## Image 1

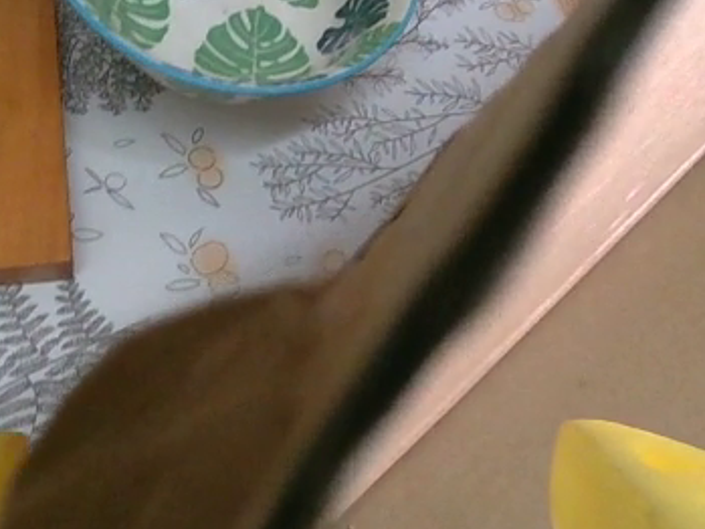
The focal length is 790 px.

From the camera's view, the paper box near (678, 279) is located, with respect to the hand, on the right.
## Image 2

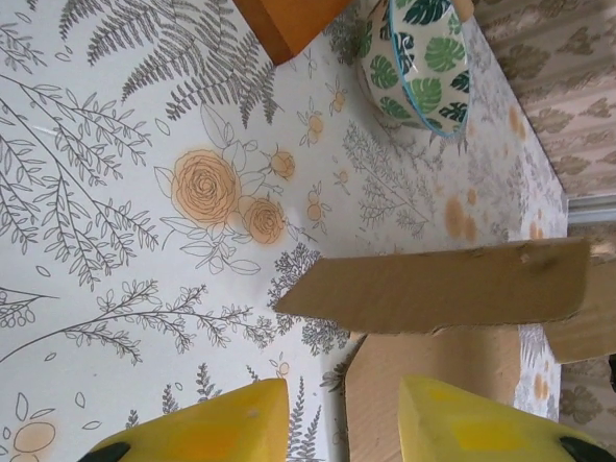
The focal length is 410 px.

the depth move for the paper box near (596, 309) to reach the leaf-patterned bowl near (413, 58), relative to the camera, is farther
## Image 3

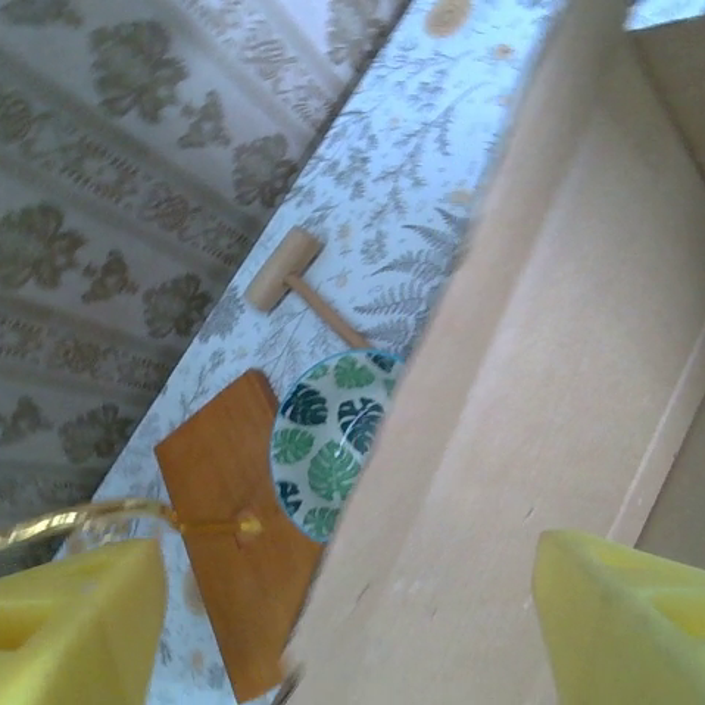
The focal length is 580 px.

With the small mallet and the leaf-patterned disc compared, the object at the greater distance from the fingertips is the small mallet.
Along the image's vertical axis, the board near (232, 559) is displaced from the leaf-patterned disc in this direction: down.
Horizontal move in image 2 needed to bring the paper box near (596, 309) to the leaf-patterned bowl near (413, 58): left.
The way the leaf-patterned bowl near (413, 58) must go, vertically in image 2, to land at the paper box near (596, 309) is down.
